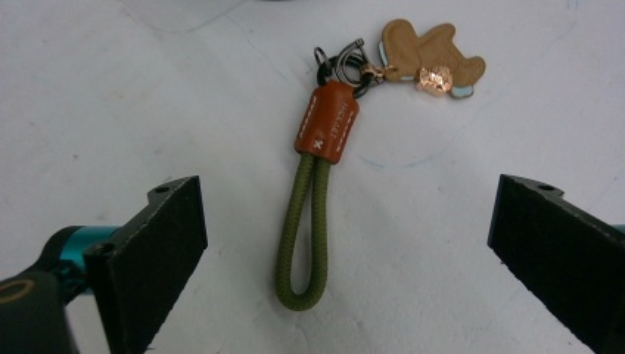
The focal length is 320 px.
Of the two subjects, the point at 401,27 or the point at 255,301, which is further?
the point at 401,27

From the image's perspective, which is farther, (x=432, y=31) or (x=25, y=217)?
(x=432, y=31)

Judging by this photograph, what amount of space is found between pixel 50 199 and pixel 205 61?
9.7 centimetres

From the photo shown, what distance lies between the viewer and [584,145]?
16.7 centimetres

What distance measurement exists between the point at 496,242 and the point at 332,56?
0.377ft

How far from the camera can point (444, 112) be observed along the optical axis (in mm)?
166

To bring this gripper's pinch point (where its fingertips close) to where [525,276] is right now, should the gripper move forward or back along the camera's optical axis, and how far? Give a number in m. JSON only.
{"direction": "back", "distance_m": 0.028}

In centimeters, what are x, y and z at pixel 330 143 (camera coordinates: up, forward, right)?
(1.5, 14.5, 0.8)

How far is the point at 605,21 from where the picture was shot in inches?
7.26

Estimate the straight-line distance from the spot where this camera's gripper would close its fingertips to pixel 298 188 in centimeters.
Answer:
3.5

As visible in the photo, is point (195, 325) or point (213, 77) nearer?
point (195, 325)

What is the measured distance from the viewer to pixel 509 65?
0.572 ft

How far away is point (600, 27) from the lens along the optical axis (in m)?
0.183

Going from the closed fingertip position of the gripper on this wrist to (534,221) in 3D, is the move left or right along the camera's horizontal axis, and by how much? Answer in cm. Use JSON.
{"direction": "right", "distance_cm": 4.8}

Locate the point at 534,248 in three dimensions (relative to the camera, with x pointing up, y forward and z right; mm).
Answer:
(-18, 81, 57)

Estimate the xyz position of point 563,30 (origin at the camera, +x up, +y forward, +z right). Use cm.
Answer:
(8.3, 18.1, 14.3)

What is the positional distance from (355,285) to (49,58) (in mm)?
186

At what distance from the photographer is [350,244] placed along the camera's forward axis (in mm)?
149

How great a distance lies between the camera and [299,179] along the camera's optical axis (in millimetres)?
144

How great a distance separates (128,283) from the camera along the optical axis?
0.063m

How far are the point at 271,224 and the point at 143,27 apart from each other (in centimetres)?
12.3

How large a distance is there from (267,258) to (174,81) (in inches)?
3.89

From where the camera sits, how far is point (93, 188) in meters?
0.147

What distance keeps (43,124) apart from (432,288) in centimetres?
19.8

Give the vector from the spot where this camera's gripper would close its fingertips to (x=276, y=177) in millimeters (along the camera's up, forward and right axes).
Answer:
(6, 41, -26)
